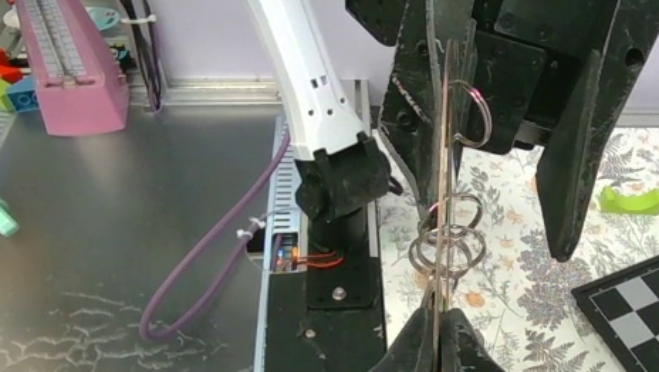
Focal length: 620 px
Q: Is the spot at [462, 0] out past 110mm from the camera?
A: Yes.
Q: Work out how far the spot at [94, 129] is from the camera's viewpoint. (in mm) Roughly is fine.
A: It's roughly 867mm from the lens.
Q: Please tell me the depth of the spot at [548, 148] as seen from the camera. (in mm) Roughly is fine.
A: The camera is 231mm from the spot at [548, 148].
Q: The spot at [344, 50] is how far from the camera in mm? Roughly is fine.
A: Maybe 905mm.
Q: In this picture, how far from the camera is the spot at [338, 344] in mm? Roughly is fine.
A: It's roughly 621mm from the lens.
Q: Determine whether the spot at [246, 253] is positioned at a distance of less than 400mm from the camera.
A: No.
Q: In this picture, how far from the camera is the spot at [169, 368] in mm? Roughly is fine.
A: Its depth is about 615mm.
